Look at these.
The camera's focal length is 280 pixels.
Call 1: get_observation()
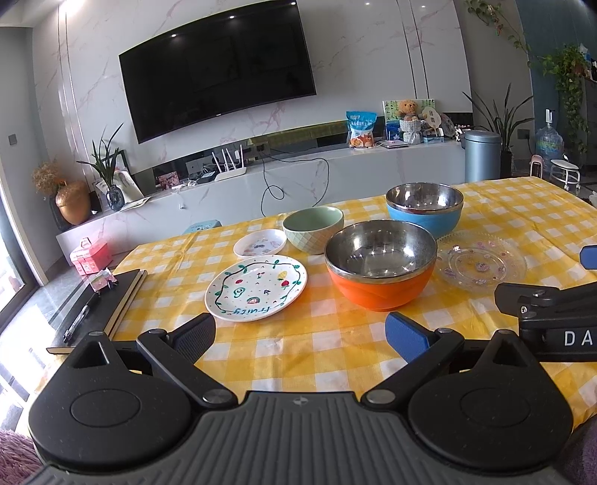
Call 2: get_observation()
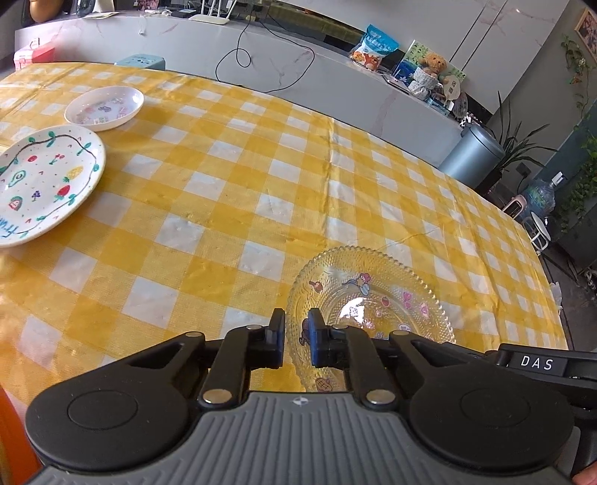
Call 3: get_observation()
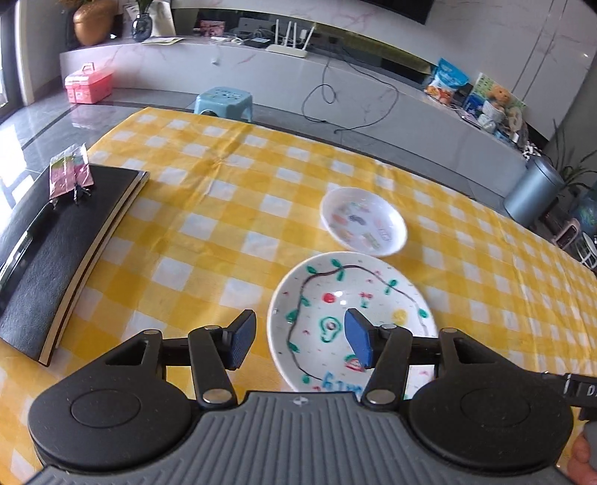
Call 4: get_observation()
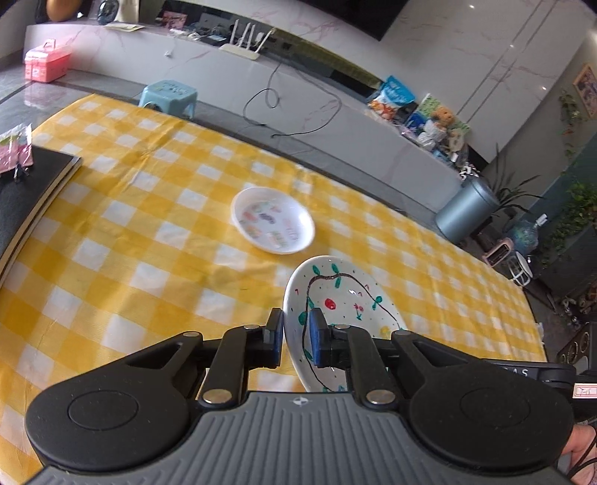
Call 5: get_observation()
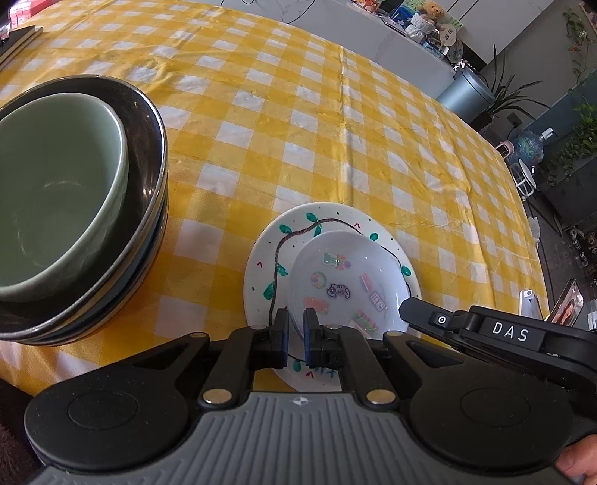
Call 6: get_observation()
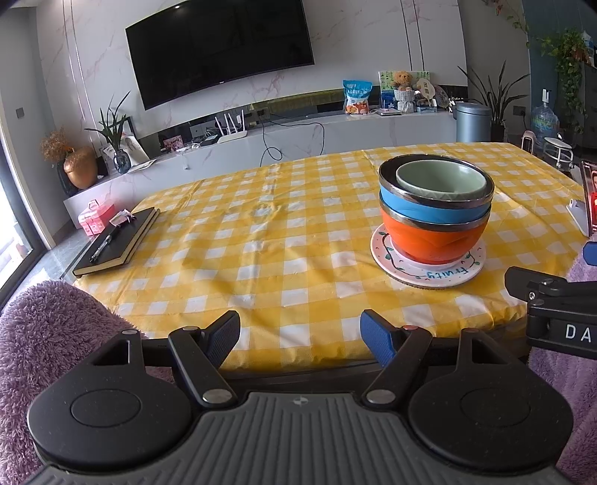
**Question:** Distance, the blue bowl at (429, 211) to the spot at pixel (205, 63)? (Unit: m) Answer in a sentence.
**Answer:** I'd say 1.83 meters.

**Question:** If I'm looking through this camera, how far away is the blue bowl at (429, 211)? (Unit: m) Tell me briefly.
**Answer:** 0.23 meters, roughly.

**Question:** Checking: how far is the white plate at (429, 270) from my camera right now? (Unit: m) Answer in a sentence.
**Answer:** It's about 0.29 meters away.

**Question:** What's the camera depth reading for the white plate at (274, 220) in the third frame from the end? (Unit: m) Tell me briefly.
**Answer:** Somewhere near 0.32 meters.

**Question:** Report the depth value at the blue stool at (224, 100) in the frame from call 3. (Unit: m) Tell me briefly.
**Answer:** About 0.96 meters from the camera.

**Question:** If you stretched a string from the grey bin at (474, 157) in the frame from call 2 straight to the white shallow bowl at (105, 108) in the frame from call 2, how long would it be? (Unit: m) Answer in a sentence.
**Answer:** It comes to 1.51 meters.

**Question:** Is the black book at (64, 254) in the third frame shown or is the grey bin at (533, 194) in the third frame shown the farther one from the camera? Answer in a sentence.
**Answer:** My answer is the grey bin.

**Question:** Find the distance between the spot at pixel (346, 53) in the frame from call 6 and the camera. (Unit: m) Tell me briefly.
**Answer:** Around 1.49 meters.

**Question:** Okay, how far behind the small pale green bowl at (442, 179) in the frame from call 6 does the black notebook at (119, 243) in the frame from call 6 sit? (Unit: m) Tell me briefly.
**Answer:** Approximately 0.18 meters.

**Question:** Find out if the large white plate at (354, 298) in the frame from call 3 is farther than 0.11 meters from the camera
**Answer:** yes

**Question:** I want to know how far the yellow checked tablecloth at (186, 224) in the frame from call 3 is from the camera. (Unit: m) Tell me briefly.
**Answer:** Estimated at 0.25 meters.

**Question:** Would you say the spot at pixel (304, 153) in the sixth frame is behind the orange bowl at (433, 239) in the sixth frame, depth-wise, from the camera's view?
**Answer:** yes

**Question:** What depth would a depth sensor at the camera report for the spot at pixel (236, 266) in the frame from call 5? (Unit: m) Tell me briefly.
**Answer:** Roughly 0.19 meters.

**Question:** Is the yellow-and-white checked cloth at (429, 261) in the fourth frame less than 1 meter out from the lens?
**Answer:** yes

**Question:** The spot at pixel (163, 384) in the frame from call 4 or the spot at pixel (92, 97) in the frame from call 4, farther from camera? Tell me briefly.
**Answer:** The spot at pixel (92, 97) in the frame from call 4.

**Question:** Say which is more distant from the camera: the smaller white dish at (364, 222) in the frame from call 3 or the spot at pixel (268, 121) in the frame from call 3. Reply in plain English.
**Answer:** The spot at pixel (268, 121) in the frame from call 3, I'd say.

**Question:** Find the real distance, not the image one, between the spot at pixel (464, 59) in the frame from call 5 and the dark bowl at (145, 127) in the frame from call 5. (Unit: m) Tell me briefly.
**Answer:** Around 2.00 meters.

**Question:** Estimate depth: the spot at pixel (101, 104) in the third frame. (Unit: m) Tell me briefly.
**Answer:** Somewhere near 1.11 meters.

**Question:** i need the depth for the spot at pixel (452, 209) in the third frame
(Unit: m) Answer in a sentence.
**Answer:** Its depth is about 0.37 meters.

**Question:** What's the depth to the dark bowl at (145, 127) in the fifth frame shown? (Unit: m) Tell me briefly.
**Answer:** 0.09 meters from the camera.

